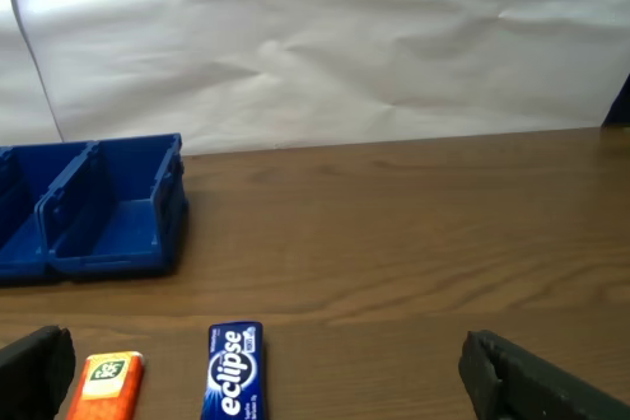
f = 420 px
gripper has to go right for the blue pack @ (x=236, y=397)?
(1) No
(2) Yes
(1)
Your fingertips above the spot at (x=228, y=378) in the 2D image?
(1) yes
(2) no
(1)
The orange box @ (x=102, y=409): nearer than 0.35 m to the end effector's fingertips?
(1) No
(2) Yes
(2)
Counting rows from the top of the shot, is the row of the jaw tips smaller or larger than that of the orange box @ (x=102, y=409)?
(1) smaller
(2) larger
(1)
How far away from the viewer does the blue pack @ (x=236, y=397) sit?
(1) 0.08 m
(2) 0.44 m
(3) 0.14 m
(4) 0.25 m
(4)
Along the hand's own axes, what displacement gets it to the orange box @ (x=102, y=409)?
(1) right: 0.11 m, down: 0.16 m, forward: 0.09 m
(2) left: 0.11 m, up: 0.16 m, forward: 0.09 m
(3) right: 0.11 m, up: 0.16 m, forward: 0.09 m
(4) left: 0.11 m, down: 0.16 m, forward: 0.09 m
(4)
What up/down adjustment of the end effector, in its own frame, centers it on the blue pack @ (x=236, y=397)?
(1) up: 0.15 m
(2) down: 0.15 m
(2)
